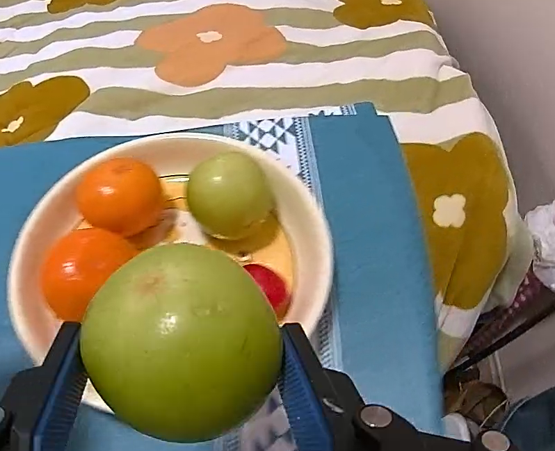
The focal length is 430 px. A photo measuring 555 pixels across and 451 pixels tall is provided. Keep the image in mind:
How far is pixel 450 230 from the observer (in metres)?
0.505

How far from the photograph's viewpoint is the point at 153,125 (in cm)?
61.0

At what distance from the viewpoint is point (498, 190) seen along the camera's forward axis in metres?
0.531

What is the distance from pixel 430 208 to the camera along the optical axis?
518 mm

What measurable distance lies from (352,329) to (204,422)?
165 mm

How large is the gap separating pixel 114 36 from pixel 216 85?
0.922 feet

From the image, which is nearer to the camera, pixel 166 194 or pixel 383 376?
pixel 383 376

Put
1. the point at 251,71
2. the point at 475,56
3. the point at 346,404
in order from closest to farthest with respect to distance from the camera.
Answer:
the point at 346,404 < the point at 251,71 < the point at 475,56

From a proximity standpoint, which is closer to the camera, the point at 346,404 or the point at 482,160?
the point at 346,404

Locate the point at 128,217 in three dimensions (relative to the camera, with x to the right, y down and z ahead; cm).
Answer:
(-9.0, -0.5, 24.8)

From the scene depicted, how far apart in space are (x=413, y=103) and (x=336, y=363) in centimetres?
50.0

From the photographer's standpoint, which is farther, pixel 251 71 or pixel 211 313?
pixel 251 71

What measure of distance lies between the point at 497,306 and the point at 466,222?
0.802 feet

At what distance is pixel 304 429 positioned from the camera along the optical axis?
0.296 ft

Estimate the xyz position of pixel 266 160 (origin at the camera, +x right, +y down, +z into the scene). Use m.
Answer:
(-0.007, -0.042, 0.280)

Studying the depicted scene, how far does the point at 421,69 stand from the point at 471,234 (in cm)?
30.2

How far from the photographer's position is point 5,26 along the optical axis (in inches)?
32.40

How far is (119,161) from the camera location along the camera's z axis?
260mm

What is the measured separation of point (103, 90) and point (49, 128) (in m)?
0.115

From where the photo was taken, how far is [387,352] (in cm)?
23.7

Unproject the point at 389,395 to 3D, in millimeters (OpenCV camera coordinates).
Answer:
(67, 93, 222)

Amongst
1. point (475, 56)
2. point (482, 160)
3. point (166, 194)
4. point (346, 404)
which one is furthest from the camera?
point (475, 56)

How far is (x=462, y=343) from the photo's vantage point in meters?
0.533
